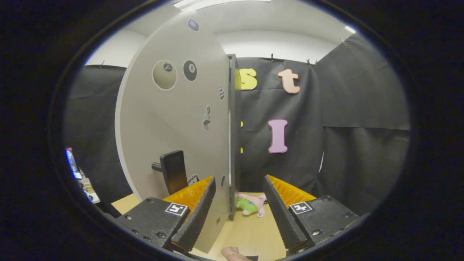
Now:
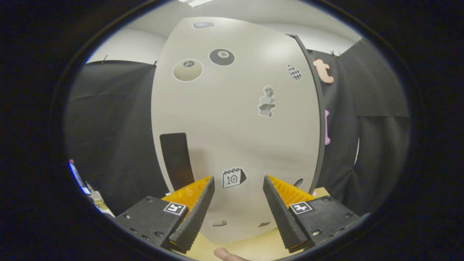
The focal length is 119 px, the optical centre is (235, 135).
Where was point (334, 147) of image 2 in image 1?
[295, 155]
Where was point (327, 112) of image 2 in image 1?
[285, 122]
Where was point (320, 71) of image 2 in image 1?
[286, 81]
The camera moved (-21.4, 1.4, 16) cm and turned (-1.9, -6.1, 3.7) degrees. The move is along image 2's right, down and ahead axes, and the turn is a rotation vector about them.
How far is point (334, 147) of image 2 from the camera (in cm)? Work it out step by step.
Match in image 1: (295, 155)
Lens distortion: too large to triangulate
Depth by eye ≈ 74.8 cm
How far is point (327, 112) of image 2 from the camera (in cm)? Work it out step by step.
Match in image 1: (285, 122)
Lens distortion: too large to triangulate
Depth by eye ≈ 73.1 cm
